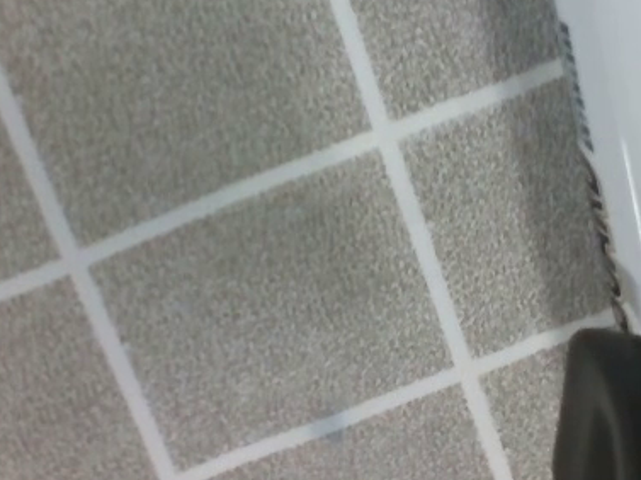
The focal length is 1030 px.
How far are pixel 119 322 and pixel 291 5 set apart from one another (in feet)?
0.169

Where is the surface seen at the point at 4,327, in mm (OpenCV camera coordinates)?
(-45, 13, 146)

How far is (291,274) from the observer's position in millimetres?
151

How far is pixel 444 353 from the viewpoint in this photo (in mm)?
158

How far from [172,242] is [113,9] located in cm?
3.4

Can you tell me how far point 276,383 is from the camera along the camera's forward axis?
15.5 centimetres

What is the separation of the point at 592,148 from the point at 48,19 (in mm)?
79

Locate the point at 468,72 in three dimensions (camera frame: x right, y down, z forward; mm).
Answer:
(21, -24, 149)

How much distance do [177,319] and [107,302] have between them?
1.0 centimetres

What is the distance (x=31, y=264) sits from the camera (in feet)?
0.473

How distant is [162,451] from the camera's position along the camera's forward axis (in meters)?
0.155

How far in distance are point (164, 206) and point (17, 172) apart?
21 mm

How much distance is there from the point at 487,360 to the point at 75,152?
0.069 meters

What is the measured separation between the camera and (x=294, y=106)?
0.478 ft

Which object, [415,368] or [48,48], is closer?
[48,48]

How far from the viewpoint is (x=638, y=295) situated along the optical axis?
0.154 meters

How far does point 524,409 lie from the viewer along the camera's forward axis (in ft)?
0.533

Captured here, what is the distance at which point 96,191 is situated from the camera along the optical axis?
143 millimetres

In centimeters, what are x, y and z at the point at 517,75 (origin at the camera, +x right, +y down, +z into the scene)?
(2.8, -2.4, 15.0)
